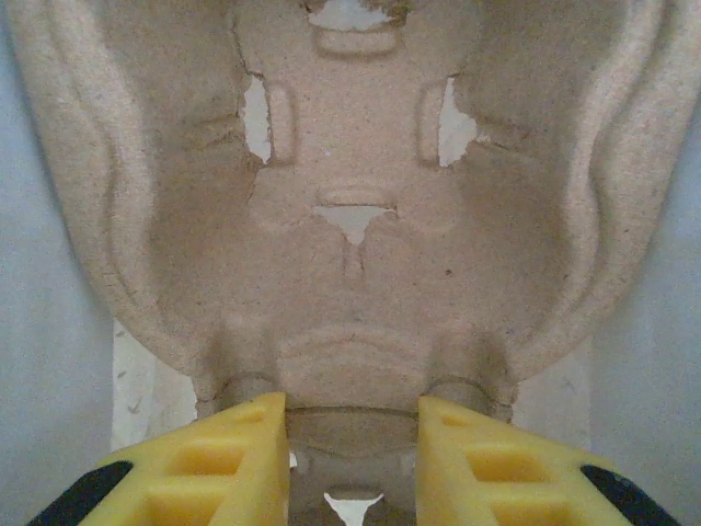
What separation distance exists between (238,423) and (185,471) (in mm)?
11

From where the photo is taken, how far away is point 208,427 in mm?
75

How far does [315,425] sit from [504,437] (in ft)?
0.123

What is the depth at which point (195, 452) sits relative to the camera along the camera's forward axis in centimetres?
7.1

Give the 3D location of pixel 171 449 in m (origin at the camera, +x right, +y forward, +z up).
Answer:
(-0.028, 0.068, -0.030)

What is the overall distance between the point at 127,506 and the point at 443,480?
4.3cm

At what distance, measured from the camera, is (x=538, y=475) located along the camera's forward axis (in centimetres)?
6.5

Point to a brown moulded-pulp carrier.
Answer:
(351, 219)

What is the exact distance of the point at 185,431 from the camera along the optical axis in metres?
0.073

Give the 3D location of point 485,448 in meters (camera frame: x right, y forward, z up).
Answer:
(0.023, 0.071, -0.031)

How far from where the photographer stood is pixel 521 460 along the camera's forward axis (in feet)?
0.228

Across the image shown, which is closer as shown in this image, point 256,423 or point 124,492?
point 124,492

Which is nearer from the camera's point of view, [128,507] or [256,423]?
[128,507]

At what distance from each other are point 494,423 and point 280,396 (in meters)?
0.042

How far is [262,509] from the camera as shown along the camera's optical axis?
61 millimetres

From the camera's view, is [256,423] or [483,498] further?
[256,423]

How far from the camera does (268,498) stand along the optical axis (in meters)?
0.066

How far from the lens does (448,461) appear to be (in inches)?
2.54
